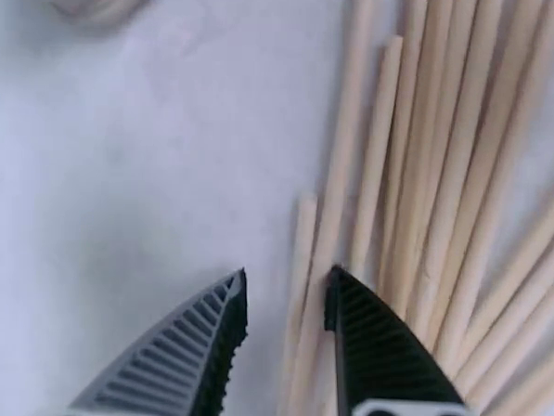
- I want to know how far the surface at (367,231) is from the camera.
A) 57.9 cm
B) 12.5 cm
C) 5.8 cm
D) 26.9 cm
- B)
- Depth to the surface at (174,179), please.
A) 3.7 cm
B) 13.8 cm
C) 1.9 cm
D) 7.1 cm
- B)
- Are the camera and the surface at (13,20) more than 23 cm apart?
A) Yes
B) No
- B)
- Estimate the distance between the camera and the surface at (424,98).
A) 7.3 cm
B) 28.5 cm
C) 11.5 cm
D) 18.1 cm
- C)
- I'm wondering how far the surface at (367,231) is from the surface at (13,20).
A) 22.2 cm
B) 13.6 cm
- B)
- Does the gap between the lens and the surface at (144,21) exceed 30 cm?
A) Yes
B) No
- B)
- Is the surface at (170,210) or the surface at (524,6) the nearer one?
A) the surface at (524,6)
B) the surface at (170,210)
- A)
